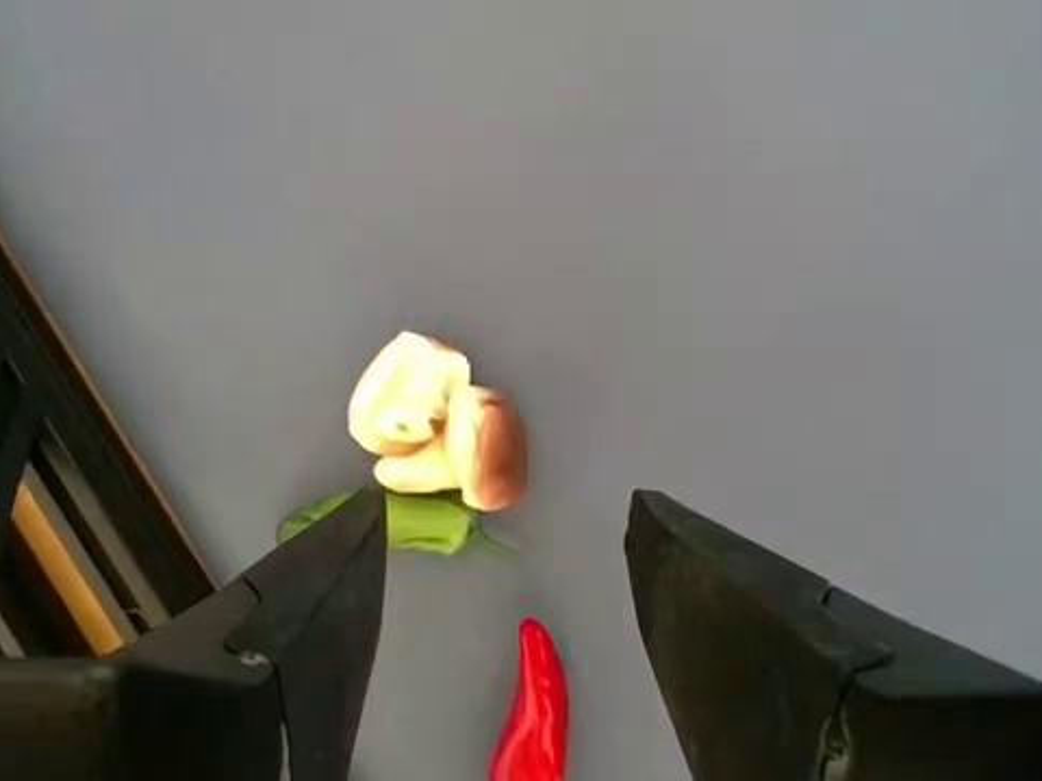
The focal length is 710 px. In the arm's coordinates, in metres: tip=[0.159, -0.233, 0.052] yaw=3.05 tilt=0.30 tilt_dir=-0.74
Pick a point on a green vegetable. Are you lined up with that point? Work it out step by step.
Green vegetable: at (430, 521)
Where the gripper would land: (526, 435)
Offset right in the image: about -0.022 m
Offset up in the image: about -0.023 m
Image right, in the arm's axes = (cos(yaw), sin(yaw)) = (cos(3.05), sin(3.05)) = (-0.996, 0.091)
Image up, in the arm's axes = (-sin(yaw), cos(yaw)) = (-0.091, -0.996)
Move = offset right * image right + offset up * image up = -0.022 * (-0.996, 0.091) + (-0.023) * (-0.091, -0.996) = (0.024, 0.021) m
Target = tip + move = (0.159, -0.233) + (0.024, 0.021) = (0.183, -0.212) m
Distance to move = sqrt(0.024^2 + 0.021^2) = 0.032 m
Lined up (within 0.02 m)? 0.032 >= 0.02, so no
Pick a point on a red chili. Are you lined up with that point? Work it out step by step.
Red chili: at (532, 727)
Where the gripper would land: (526, 435)
Offset right in the image: about 0.004 m
Offset up in the image: about -0.075 m
Image right, in the arm's axes = (cos(yaw), sin(yaw)) = (cos(3.05), sin(3.05)) = (-0.996, 0.091)
Image up, in the arm's axes = (-sin(yaw), cos(yaw)) = (-0.091, -0.996)
Move = offset right * image right + offset up * image up = 0.004 * (-0.996, 0.091) + (-0.075) * (-0.091, -0.996) = (0.003, 0.075) m
Target = tip + move = (0.159, -0.233) + (0.003, 0.075) = (0.162, -0.158) m
Distance to move = sqrt(0.003^2 + 0.075^2) = 0.075 m
Lined up (within 0.02 m)? 0.075 >= 0.02, so no
